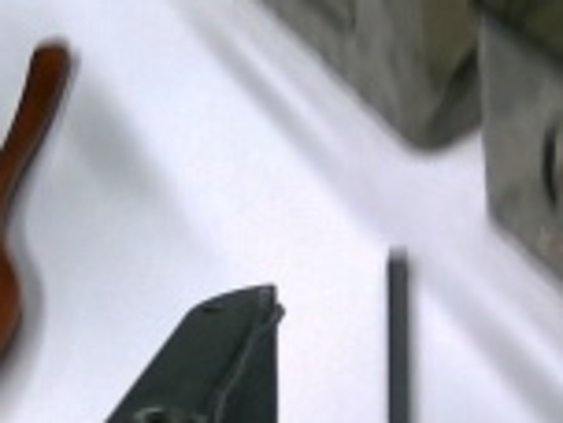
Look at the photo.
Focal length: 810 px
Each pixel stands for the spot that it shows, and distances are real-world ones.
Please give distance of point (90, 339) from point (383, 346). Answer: 91 millimetres
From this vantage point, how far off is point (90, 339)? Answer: 253 millimetres
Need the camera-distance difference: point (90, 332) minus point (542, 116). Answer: 67 millimetres
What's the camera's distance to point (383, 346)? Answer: 224 millimetres
